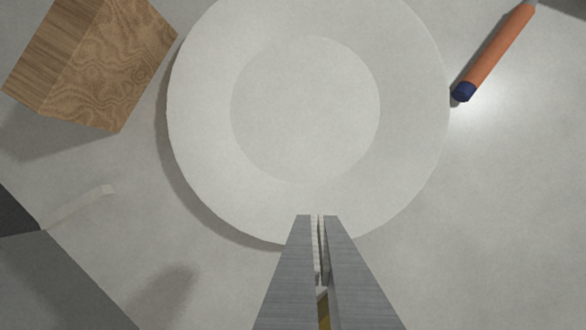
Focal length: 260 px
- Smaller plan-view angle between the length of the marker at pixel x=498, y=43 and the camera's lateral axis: 53 degrees
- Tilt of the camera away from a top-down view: 5 degrees
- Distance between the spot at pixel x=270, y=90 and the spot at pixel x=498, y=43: 17.7 cm
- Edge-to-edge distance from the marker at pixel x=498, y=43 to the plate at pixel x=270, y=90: 1.3 cm
